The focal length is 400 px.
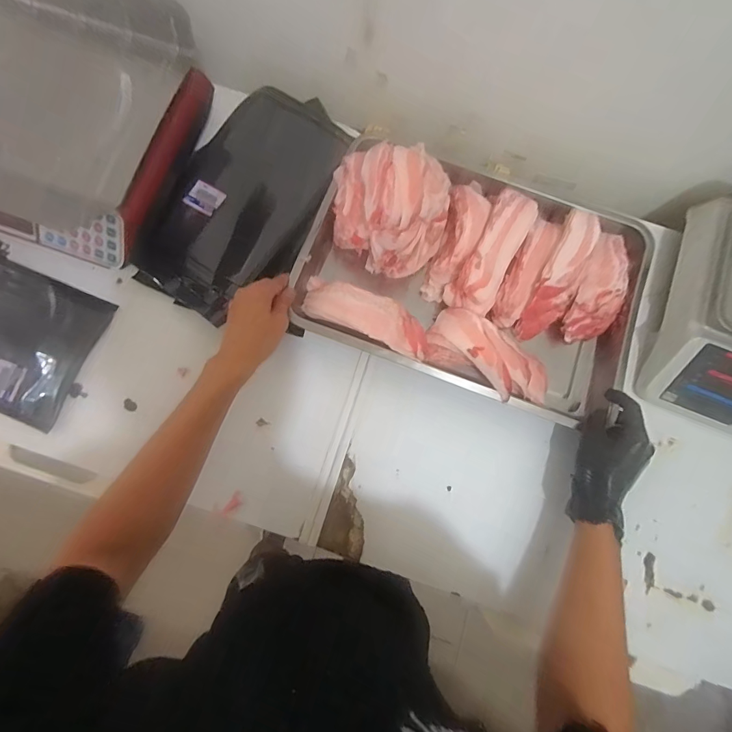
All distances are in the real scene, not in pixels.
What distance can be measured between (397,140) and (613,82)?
333 millimetres

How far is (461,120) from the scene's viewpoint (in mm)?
688

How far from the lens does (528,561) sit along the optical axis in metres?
0.552

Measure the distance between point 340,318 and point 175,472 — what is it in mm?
284

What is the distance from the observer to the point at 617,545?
475mm

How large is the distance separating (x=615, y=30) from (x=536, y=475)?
638mm

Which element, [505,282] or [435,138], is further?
[435,138]

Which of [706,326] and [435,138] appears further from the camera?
[435,138]

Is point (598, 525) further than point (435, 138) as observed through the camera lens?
No

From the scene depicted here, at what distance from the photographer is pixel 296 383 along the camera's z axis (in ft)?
1.990

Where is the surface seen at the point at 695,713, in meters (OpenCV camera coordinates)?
(1.111, 1.172, 1.364)

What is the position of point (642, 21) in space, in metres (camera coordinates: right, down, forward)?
(0.377, -0.470, 0.552)

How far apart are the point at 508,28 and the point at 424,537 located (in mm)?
747

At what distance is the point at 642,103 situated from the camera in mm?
610

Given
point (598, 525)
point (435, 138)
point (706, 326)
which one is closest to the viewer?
point (598, 525)

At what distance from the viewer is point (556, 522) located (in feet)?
1.792

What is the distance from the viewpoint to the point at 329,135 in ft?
2.141

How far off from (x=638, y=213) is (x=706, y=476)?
44.1cm

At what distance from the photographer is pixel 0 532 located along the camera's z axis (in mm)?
1695

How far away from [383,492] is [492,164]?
561 millimetres

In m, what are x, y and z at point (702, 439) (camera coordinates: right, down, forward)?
(0.492, 0.107, 0.591)

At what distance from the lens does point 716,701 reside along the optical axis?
1335 mm

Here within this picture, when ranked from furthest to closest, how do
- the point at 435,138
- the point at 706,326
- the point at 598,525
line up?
1. the point at 435,138
2. the point at 706,326
3. the point at 598,525
